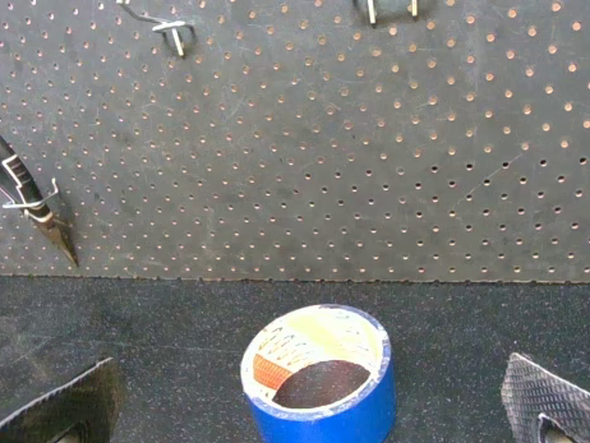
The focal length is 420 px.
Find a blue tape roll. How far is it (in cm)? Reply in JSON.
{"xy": [341, 429], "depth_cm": 22.2}
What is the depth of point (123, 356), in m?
0.353
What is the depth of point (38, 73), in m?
0.380
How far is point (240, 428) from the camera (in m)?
0.274
